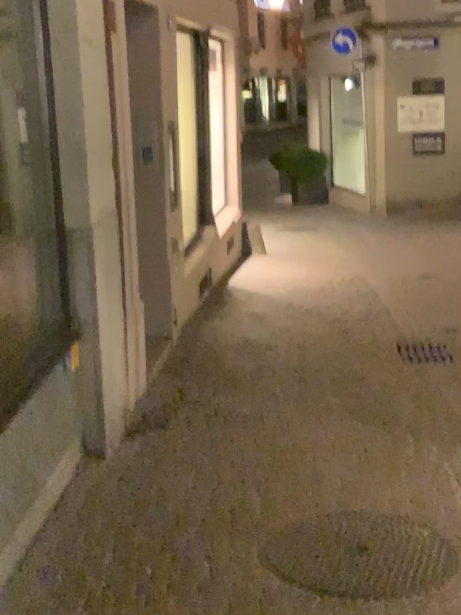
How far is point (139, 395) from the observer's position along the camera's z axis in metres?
5.03

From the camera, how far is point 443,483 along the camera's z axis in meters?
4.06

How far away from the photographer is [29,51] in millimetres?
4025

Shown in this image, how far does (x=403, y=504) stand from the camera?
12.6ft

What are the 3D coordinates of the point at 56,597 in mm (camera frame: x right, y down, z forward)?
(-558, 927, 3173)

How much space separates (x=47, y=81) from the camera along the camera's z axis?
411cm

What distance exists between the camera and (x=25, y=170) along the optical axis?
4.14m

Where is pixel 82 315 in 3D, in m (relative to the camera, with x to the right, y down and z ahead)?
(-0.69, 0.03, 4.48)

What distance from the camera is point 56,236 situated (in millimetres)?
4325

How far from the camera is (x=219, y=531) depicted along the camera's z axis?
3.64 m

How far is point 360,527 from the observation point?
3.65 metres
